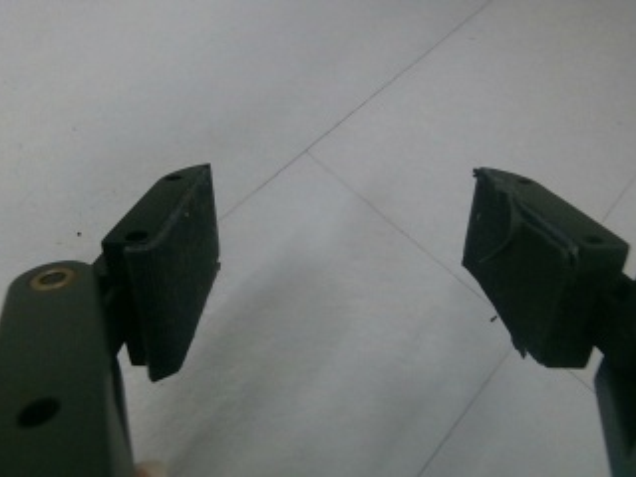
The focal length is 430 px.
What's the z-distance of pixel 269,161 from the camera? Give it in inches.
5.9 in.

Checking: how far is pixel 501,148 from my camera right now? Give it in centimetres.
16.0 cm.

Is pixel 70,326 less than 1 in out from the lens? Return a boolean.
False

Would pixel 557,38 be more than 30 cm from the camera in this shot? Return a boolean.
False

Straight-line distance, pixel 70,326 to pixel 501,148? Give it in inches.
5.9 in.

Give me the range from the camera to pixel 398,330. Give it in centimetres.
12.9 cm.

